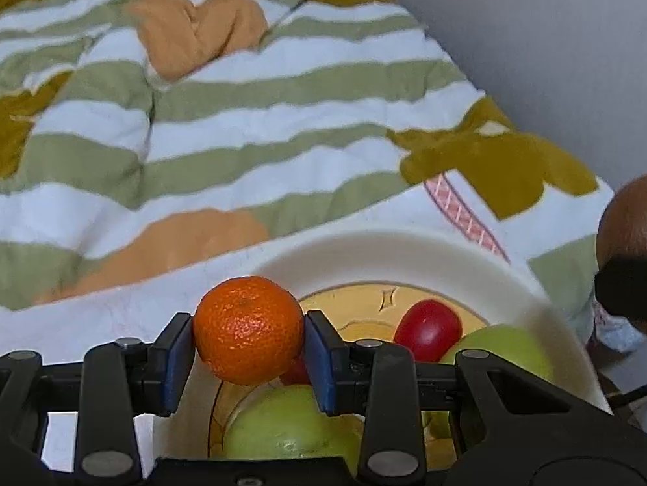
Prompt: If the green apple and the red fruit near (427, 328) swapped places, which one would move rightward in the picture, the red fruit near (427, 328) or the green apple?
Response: the green apple

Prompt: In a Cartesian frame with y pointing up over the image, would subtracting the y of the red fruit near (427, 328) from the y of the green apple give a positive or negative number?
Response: negative

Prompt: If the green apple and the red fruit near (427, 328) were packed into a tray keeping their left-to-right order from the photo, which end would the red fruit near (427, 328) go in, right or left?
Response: right

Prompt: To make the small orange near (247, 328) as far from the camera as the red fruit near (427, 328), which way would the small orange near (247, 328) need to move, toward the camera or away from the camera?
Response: away from the camera

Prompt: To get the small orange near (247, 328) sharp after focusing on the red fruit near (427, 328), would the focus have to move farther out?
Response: no

